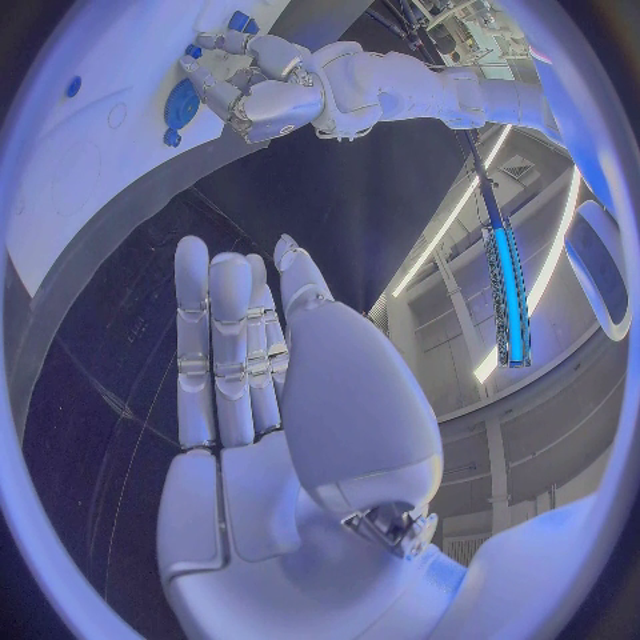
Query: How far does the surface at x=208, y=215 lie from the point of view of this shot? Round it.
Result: 72 centimeters
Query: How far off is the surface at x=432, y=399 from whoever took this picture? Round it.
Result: 197 centimeters
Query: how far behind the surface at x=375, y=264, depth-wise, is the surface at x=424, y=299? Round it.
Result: 142 centimeters
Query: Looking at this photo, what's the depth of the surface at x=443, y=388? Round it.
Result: 193 centimeters
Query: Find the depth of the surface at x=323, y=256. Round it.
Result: 103 centimeters
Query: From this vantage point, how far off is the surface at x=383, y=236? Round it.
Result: 104 centimeters
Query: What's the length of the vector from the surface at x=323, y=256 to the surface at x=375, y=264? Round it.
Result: 38 centimeters
